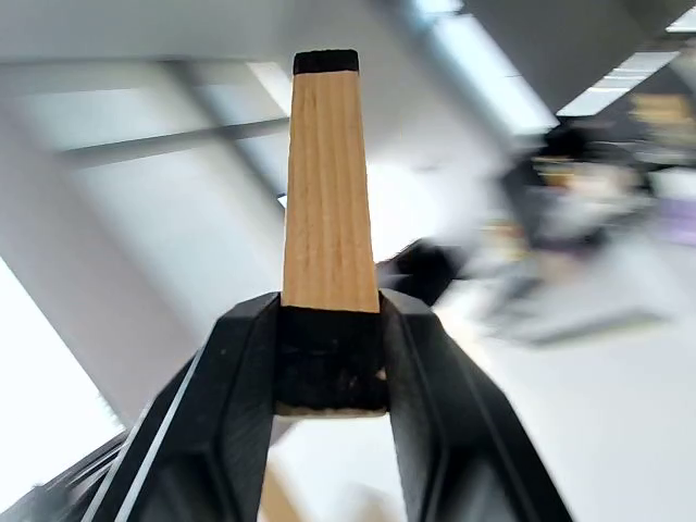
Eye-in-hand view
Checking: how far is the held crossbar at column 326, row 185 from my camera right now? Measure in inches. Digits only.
4.2
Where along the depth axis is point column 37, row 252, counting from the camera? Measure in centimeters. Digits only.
122.8
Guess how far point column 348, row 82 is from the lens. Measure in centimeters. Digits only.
12.1
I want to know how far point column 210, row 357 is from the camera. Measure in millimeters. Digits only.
64
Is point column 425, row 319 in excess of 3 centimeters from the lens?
yes
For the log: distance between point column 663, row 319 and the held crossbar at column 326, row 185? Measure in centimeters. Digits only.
61.8
